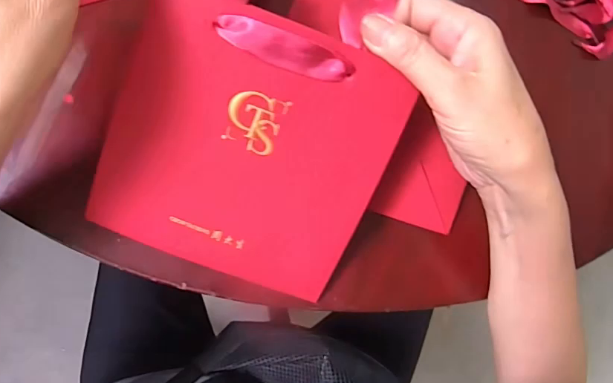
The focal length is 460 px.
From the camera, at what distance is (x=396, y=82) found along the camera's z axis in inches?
8.55

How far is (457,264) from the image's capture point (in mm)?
303

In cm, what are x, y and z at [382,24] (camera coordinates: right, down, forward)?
(3.7, -7.7, 20.4)

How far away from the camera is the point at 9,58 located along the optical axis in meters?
0.13

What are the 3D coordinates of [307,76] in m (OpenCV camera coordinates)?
(0.001, -0.054, 0.211)

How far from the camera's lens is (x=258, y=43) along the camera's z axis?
201 millimetres

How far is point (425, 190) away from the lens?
10.96 inches

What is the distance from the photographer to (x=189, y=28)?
0.20 m

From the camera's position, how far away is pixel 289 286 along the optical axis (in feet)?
0.84

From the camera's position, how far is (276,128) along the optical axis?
22.3 centimetres

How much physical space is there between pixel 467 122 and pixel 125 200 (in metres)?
0.18

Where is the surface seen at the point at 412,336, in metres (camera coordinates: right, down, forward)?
(0.149, 0.205, 0.609)

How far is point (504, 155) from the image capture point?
0.19m
